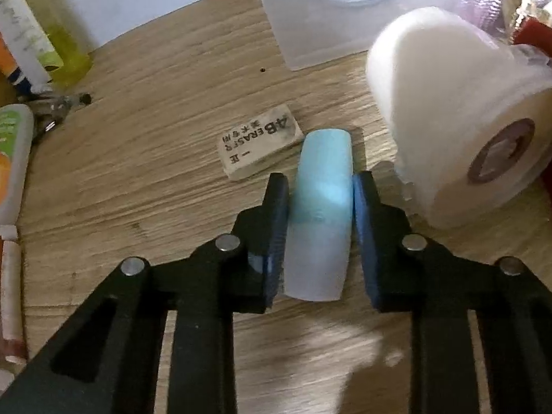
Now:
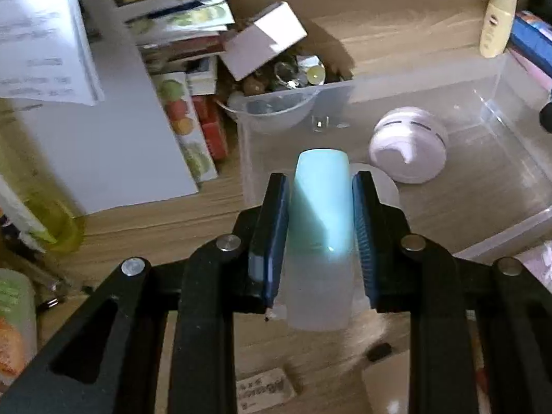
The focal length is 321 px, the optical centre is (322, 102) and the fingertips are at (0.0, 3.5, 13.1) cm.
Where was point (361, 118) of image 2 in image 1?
out of view
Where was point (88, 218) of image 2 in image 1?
[99, 49]
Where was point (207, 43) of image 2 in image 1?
out of view
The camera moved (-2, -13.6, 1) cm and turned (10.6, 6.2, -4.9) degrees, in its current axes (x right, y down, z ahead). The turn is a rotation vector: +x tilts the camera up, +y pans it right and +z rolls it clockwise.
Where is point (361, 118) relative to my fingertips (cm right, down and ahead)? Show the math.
Same point in image 1: out of view, so can't triangulate
Depth ≈ 28.4 cm
Right of the camera = (x - centre x) × depth / focal length = (361 - 322) × 28.4 / 321 = 3.5 cm
Down from the camera = (y - centre y) × depth / focal length = (118 - 102) × 28.4 / 321 = 1.4 cm
Offset = (right, down, depth) - fingertips = (3.5, 1.4, 28.4) - (0.0, 3.5, 13.1) = (3.5, -2.1, 15.3) cm
If I closed now, would that point be between the fingertips? no
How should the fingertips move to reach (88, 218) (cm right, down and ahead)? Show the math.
Same point in image 1: (99, 49)
Lens distortion: too large to triangulate
Depth ≈ 22.8 cm
Right of the camera ≈ -22.2 cm
Down from the camera ≈ 11.0 cm
Offset = (right, down, depth) - fingertips = (-22.2, 11.0, 22.8) - (0.0, 3.5, 13.1) = (-22.2, 7.5, 9.7) cm
If I closed now, would that point be between the fingertips? no
